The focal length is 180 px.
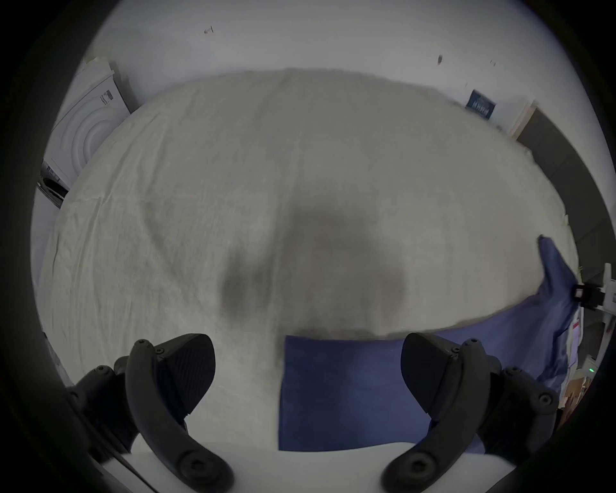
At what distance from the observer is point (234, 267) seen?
156mm

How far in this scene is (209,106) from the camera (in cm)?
30.3

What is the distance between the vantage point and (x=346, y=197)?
18.5cm

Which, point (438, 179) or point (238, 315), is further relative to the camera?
point (438, 179)

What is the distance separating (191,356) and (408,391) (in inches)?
6.77

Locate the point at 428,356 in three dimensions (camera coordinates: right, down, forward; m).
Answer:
(0.055, 0.050, 0.061)

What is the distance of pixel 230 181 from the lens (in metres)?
0.194

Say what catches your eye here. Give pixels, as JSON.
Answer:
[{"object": "white appliance", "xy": [90, 124]}]

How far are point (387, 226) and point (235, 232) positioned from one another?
0.496 ft

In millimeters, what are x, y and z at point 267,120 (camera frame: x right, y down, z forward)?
(-68, -210, 250)

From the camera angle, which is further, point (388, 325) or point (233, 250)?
point (233, 250)

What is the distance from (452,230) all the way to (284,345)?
220mm

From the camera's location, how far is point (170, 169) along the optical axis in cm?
20.9

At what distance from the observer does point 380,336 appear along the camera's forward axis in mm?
135

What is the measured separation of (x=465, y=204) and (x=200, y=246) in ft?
1.108

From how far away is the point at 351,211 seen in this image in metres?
0.178

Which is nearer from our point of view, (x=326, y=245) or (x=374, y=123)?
(x=326, y=245)

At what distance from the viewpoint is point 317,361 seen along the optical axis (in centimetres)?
12.7
